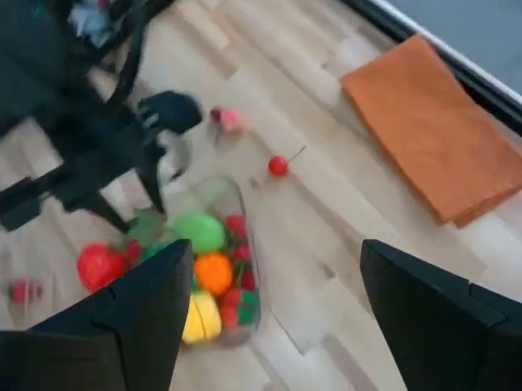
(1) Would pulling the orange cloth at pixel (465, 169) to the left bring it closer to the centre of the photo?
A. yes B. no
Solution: A. yes
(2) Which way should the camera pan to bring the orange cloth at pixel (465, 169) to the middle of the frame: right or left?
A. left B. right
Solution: B. right
